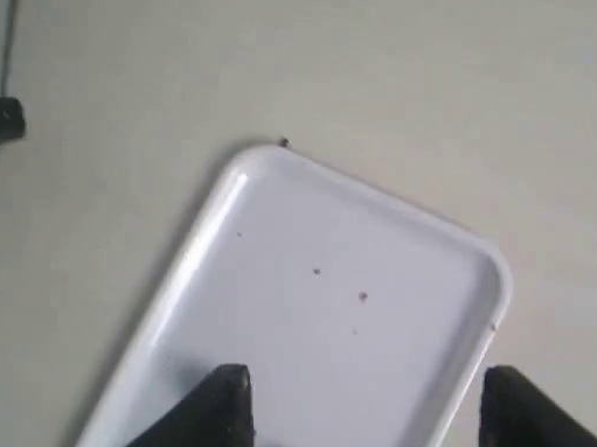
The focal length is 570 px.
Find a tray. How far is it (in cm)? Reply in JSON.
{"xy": [361, 305], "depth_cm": 34.2}
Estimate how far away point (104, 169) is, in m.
0.396
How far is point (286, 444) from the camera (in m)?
0.340
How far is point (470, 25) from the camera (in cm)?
36.0
